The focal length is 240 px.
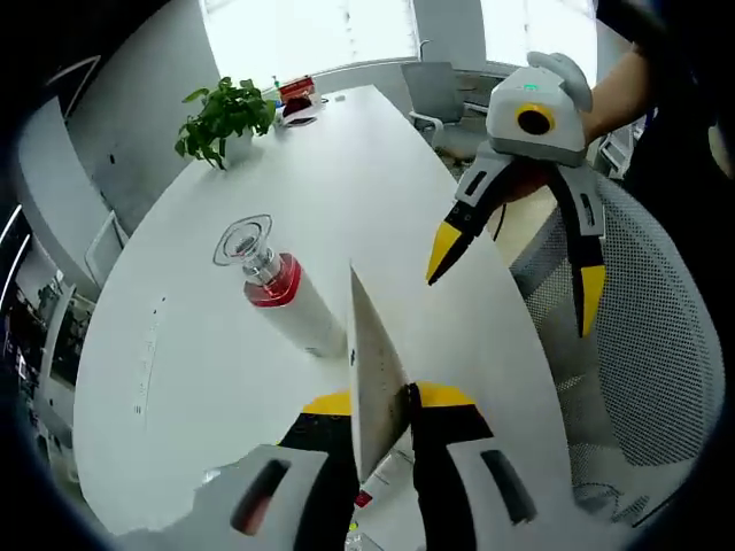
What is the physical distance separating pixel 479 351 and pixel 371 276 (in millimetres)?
161

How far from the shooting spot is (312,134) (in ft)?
2.339

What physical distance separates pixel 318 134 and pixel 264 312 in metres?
0.742

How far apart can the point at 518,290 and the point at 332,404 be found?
0.263 m

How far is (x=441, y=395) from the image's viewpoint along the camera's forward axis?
3.45 inches

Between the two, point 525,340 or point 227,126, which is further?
point 227,126

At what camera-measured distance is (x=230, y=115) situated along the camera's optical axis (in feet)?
1.793

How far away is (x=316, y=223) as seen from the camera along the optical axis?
396mm

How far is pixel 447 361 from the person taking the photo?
23.0cm

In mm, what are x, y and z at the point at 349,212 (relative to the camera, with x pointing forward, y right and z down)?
(397, -39, -103)

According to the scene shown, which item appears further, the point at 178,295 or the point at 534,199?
the point at 534,199

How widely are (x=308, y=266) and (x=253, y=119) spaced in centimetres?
65.7

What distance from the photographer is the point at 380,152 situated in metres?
0.528

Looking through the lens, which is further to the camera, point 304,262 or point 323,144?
point 323,144

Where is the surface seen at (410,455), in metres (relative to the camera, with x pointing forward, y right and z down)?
(0.175, 0.034, 0.165)

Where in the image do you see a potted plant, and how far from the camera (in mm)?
[224,113], 534 mm

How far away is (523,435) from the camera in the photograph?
0.536 ft

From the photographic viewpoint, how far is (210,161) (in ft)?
2.081
